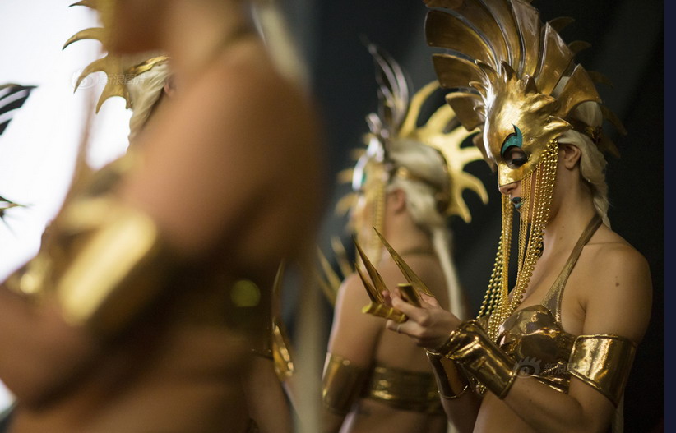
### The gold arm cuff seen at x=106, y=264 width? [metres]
Approx. 0.12 m.

